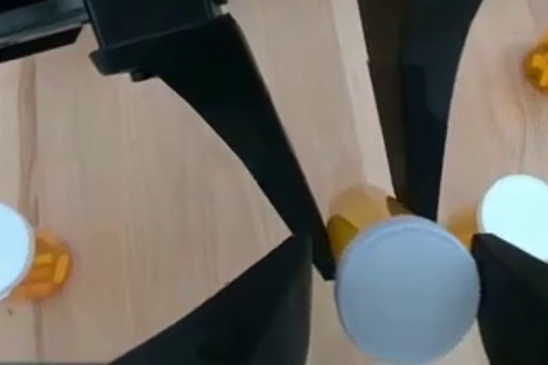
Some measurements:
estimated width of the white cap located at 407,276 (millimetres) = 26
